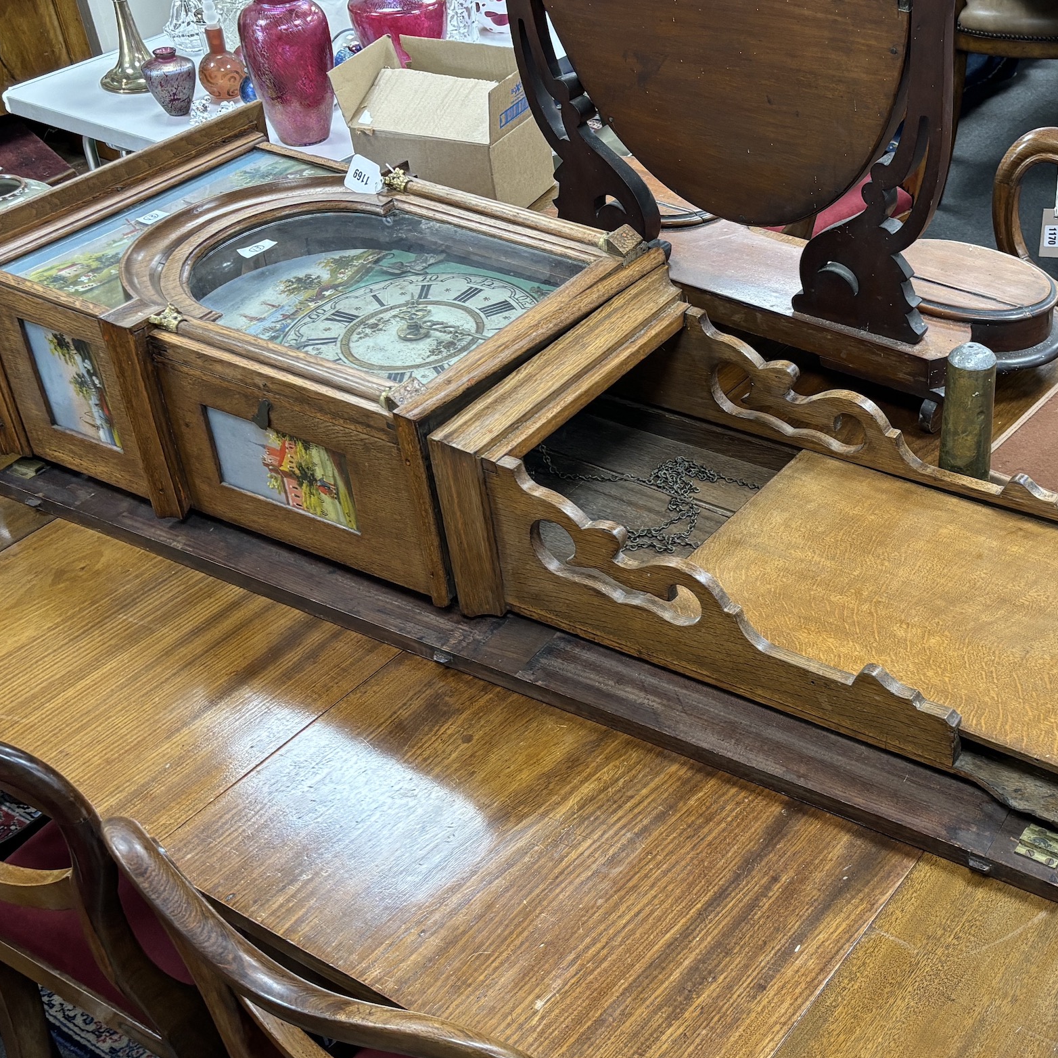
Relative to the camera, the oval wooden box lid at [992, 300] sits at a depth of 1.53 metres.
The range from the camera to the convex clock glass at [375, 289] is 1.43 metres.
The cardboard box at [447, 116] lies at roughly 1.74 metres from the camera.
